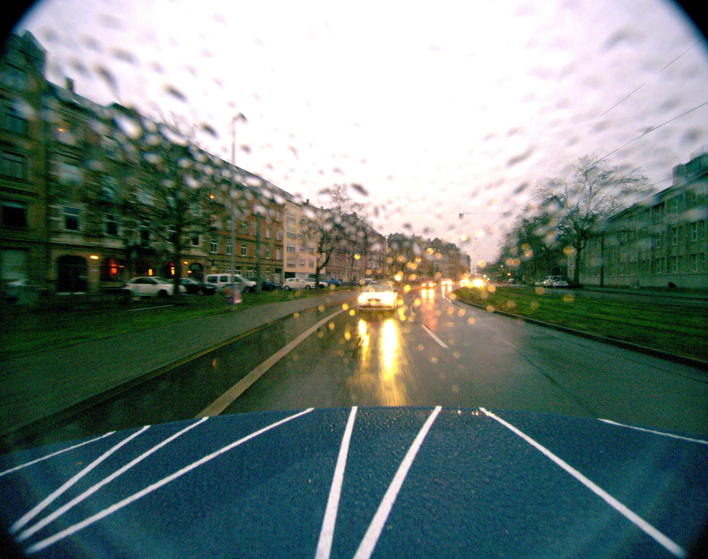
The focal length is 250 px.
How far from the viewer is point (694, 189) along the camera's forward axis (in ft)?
90.5

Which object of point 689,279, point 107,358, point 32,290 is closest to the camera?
point 107,358

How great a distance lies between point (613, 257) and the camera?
45284mm

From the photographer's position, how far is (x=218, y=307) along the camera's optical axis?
13385 millimetres

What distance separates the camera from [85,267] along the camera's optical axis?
863 inches

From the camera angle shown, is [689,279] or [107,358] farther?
[689,279]

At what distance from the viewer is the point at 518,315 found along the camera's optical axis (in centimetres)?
1018

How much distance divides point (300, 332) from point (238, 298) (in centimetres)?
462

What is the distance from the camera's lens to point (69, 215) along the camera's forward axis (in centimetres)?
2101

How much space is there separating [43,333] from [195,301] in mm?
7937

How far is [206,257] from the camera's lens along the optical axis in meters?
31.4

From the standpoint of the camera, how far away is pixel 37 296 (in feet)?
36.7

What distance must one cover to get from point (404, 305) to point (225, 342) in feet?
37.5

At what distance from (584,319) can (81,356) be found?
1432 cm

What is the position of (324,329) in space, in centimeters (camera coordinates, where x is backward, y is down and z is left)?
(-860, 164, 105)

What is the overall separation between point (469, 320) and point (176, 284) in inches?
607

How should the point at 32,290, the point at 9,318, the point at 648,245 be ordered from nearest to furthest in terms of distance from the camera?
the point at 9,318
the point at 32,290
the point at 648,245

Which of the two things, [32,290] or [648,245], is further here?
[648,245]

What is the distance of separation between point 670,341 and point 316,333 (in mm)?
8956

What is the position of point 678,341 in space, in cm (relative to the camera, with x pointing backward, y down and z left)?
(-577, 138, -752)

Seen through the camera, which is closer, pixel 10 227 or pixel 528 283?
pixel 10 227

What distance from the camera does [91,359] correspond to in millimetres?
4940

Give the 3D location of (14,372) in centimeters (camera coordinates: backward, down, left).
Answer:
(-429, 156, 588)
